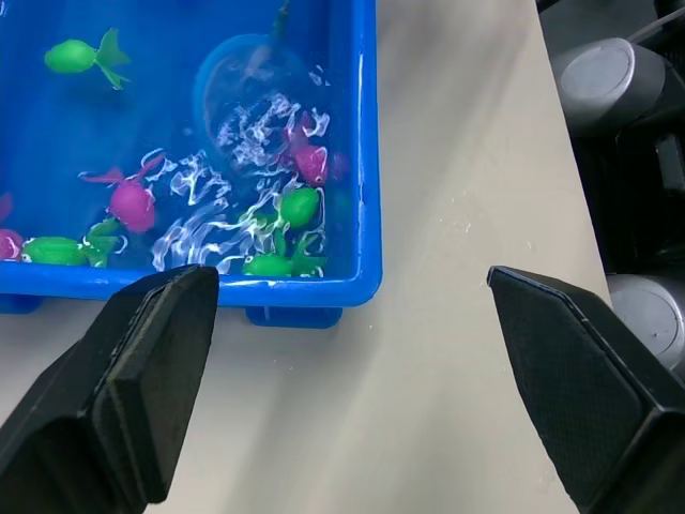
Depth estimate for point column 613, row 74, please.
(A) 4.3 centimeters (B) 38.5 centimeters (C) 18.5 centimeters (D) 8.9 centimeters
(B) 38.5 centimeters
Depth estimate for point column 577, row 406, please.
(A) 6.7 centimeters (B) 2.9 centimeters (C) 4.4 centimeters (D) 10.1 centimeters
(A) 6.7 centimeters
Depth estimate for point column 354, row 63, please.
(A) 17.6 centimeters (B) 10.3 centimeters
(A) 17.6 centimeters
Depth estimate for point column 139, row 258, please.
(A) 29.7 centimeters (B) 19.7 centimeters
(B) 19.7 centimeters
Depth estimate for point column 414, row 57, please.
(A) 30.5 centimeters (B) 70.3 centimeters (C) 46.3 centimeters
(A) 30.5 centimeters
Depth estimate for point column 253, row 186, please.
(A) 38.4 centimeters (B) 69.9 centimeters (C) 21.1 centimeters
(C) 21.1 centimeters
